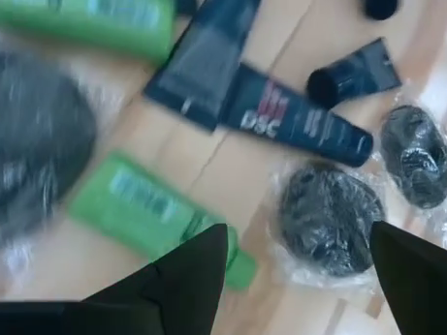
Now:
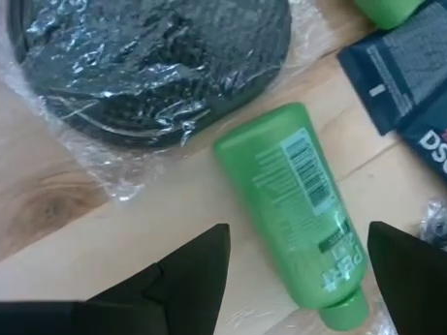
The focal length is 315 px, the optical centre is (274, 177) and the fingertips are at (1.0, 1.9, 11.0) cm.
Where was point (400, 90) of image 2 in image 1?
[203, 96]
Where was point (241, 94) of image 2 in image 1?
[74, 162]
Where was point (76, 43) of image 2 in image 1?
out of view
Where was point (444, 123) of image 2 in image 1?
[255, 101]
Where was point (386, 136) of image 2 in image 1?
[215, 131]
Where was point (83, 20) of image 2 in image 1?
out of view
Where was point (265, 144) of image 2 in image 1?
[96, 192]
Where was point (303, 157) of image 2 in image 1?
[132, 188]
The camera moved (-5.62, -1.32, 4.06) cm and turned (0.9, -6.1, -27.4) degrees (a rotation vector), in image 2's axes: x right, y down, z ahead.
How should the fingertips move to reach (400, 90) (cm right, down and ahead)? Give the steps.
In image 1: (203, 96)
Lens distortion: small
Without the rotation = (203, 96) rotated by (-0.9, 6.1, 27.4) degrees = (280, 87)
Parallax in x = 280 - 400 = -120 px
Pixels from centre = 280 - 274 = 6 px
Depth = (focal length * move right - pixels from centre * move ahead) / parallax = (315 * (-5.62) - 6 * 4.06) / (-120) = (-1770.3 - 24.36) / (-120) = -1794.66 / (-120) = 15.0 cm
Right of the camera = (x - centre x) * depth / focal length = (400 - 274) * 15.0 / 315 = 6.0 cm
Down from the camera = (y - centre y) * depth / focal length = (90 - 177) * 15.0 / 315 = -4.1 cm
Offset = (right, down, depth) - fingertips = (6.0, -4.1, 15.0) - (1.0, 1.9, 11.0) = (5.0, -6.0, 4.0) cm
Between the fingers? no
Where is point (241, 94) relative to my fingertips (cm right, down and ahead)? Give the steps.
In image 1: (74, 162)
Lens distortion: small
Without the rotation = (74, 162) rotated by (-0.9, 6.1, 27.4) degrees = (143, 90)
Parallax in x = 143 - 241 = -98 px
Pixels from centre = 143 - 274 = -131 px
Depth = (focal length * move right - pixels from centre * move ahead) / parallax = (315 * (-5.62) - (-131) * 4.06) / (-98) = (-1770.3 - (-531.86)) / (-98) = -1238.44 / (-98) = 12.6 cm
Right of the camera = (x - centre x) * depth / focal length = (241 - 274) * 12.6 / 315 = -1.3 cm
Down from the camera = (y - centre y) * depth / focal length = (94 - 177) * 12.6 / 315 = -3.3 cm
Offset = (right, down, depth) - fingertips = (-1.3, -3.3, 12.6) - (1.0, 1.9, 11.0) = (-2.3, -5.2, 1.6) cm
Between the fingers? no
